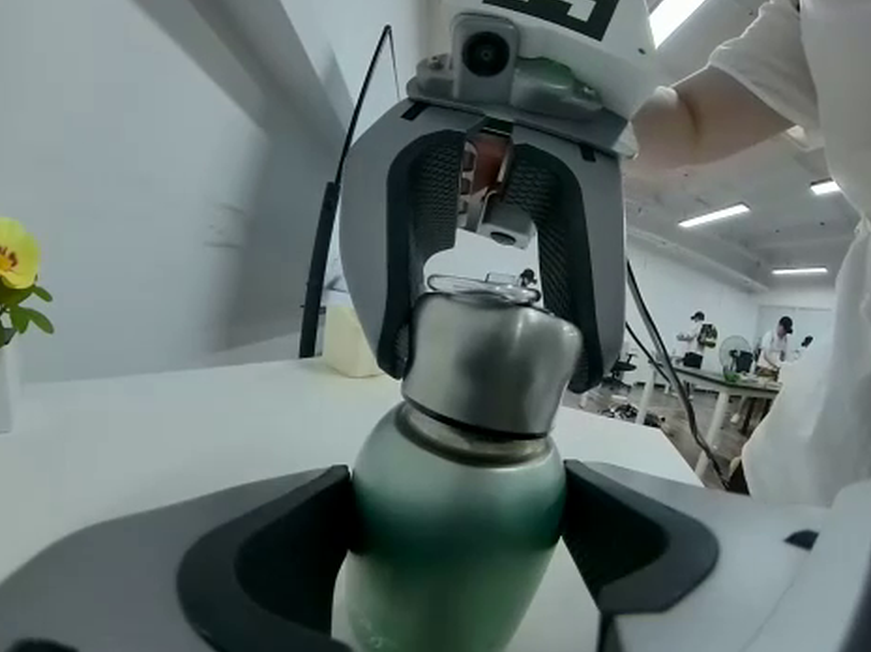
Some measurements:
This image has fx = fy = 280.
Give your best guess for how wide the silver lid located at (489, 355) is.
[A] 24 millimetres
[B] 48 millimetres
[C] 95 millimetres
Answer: B
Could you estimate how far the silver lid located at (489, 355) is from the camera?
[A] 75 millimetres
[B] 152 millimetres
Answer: A
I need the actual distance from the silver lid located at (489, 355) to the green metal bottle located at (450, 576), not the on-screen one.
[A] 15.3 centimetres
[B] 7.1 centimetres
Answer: B
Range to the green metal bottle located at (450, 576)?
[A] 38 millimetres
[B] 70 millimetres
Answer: B
